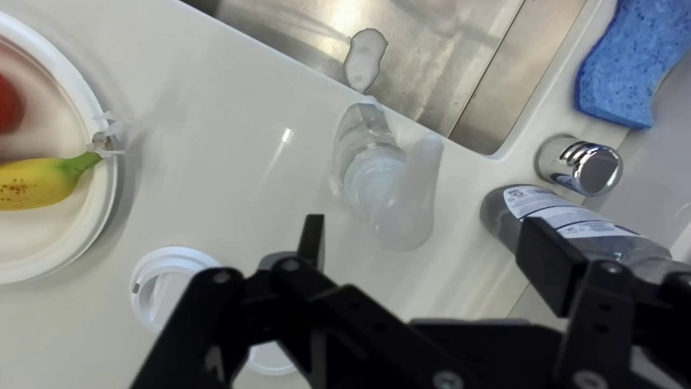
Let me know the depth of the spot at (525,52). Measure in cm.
46.9 cm.

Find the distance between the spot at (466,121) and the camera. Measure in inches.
It's about 19.7 in away.

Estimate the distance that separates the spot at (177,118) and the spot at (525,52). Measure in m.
Looks like 0.393 m.

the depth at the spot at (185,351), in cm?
I'd estimate 8.6 cm.

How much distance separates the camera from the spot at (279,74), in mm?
Roughly 324 mm.

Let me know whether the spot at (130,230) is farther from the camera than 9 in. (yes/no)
yes

